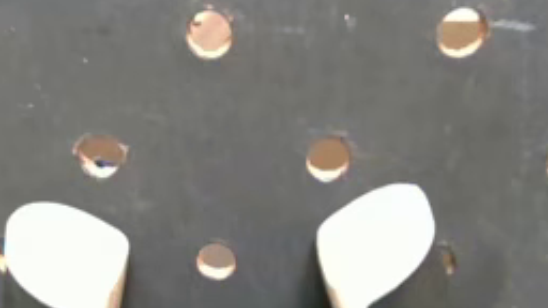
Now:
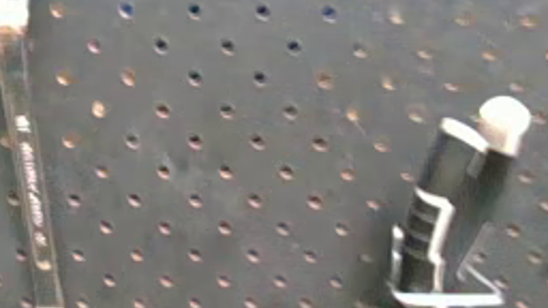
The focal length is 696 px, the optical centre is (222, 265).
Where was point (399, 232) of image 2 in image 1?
out of view
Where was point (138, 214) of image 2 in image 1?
out of view
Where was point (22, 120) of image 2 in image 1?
out of view
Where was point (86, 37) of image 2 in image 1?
out of view
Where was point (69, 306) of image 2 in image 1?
out of view
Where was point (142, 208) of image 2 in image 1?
out of view
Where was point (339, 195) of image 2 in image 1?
out of view
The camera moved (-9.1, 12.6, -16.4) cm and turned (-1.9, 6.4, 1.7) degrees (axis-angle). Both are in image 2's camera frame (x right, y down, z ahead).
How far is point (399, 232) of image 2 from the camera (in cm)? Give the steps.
In image 1: out of view, so can't triangulate
Estimated depth ≈ 31.0 cm
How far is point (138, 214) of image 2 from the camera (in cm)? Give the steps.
In image 1: out of view, so can't triangulate
Estimated depth ≈ 30.5 cm
